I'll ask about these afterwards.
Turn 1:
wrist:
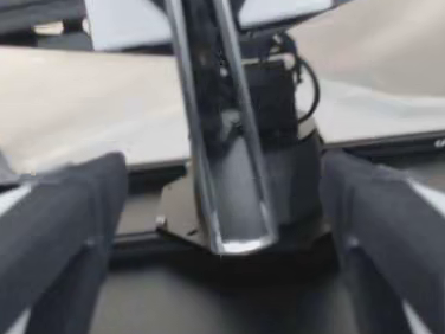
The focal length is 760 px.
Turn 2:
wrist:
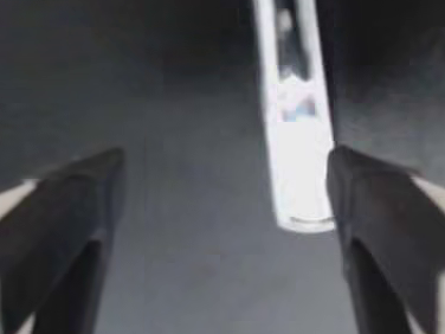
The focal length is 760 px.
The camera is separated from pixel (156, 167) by 19.7cm.
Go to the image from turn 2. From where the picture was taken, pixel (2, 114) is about 19.9cm away.
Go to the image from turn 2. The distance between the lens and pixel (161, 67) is 18.4cm.
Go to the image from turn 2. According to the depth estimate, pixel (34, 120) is 19.8cm from the camera.
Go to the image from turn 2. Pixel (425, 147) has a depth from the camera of 18.1cm.
